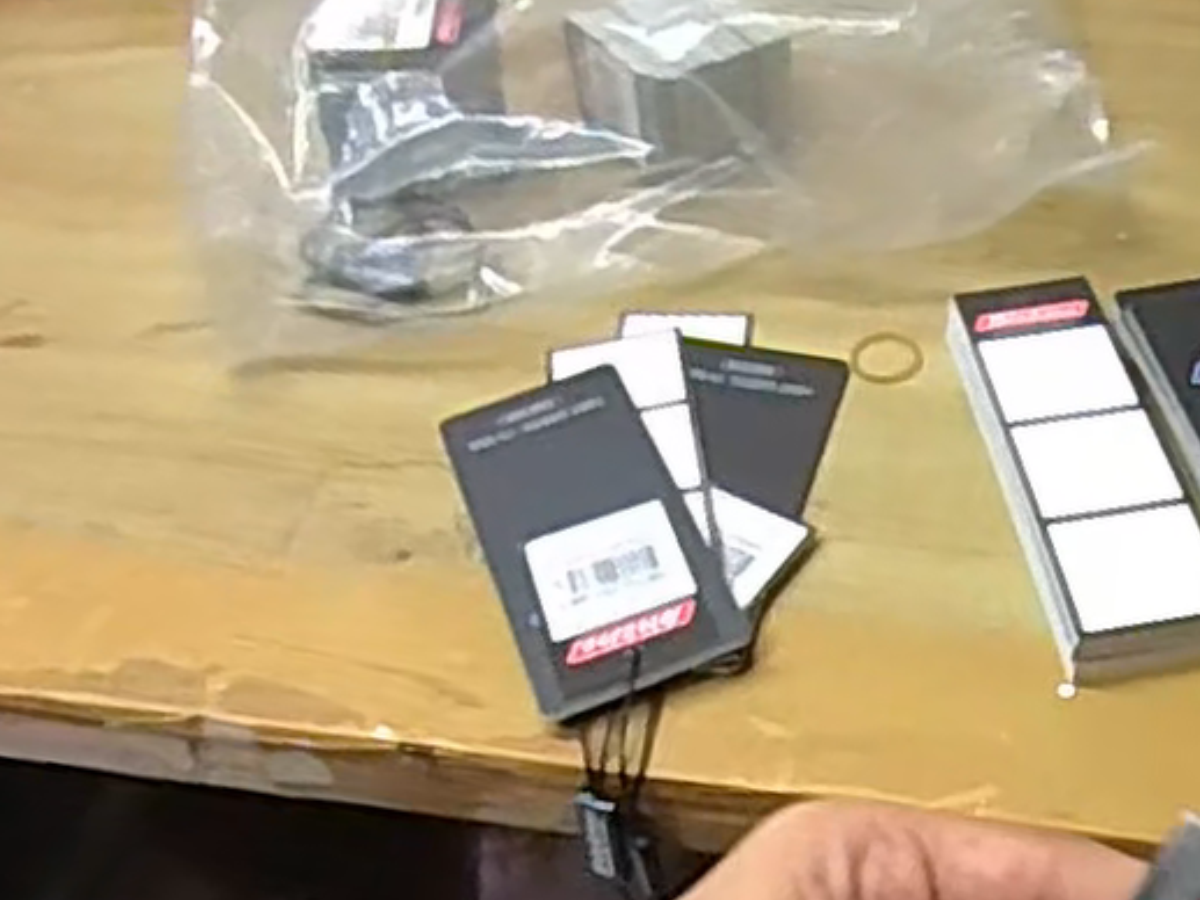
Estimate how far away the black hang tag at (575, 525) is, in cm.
39.4
